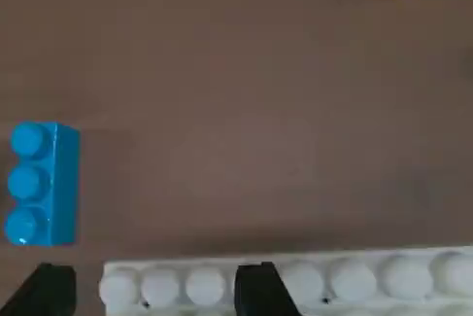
[request] I'm curious how long the blue block is. (in mm) Just the number.
[reply] 92
[request] I'd like the distance from the camera to the blue block. (in mm) Just the number.
[reply] 277
